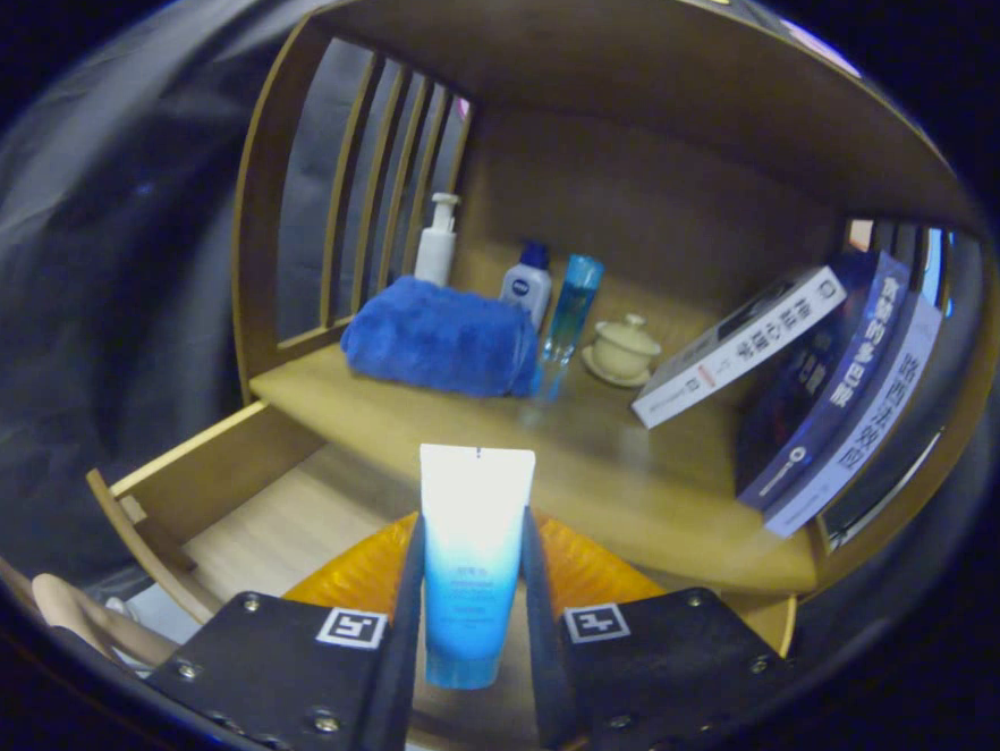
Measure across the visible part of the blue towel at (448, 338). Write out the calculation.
Physical size ≈ 16.1 cm
Endpoints: (352, 319), (537, 357)
Apparent size = √((537 − 352)² + (357 − 319)²) = 189 px
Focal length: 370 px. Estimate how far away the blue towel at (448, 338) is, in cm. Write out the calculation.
Distance = focal length × physical size ÷ apparent size = 370 × 16.1 ÷ 189 = 31.5 cm
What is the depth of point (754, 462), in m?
0.258
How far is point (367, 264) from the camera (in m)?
0.359
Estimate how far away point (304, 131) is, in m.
0.423
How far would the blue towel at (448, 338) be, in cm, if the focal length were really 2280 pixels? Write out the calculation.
Distance = focal length × physical size ÷ apparent size = 2280 × 16.1 ÷ 189 = 194.2 cm
